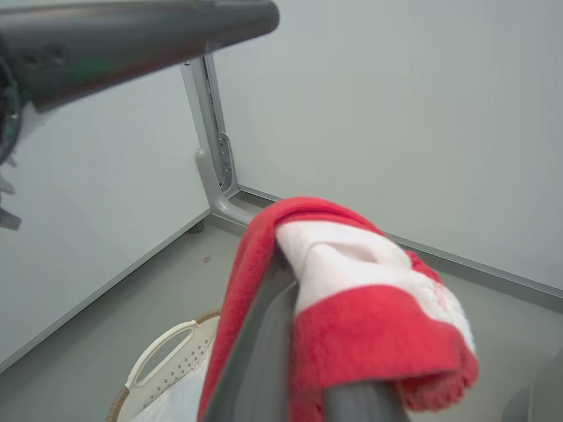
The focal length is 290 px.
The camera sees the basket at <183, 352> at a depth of 438 mm.
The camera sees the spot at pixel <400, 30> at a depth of 445 mm.
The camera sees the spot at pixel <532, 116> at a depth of 407 mm.
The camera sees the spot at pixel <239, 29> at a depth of 105 mm.
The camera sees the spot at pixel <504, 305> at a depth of 579 mm.
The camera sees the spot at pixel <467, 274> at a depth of 640 mm.
